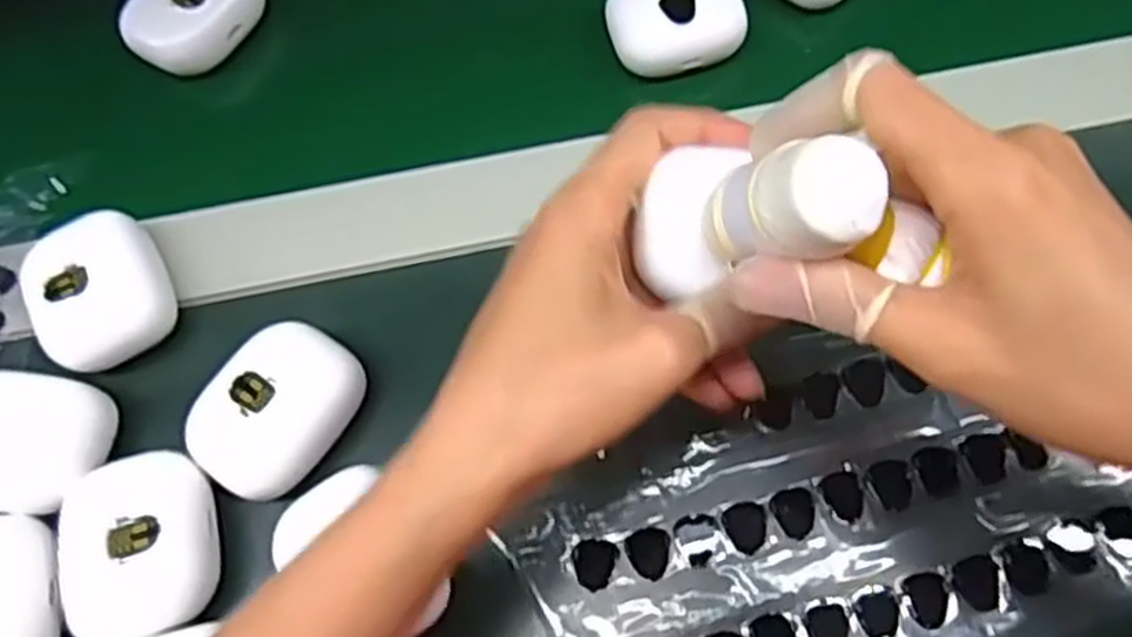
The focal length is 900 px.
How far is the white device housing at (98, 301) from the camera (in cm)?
34.2
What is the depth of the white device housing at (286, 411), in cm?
32.4
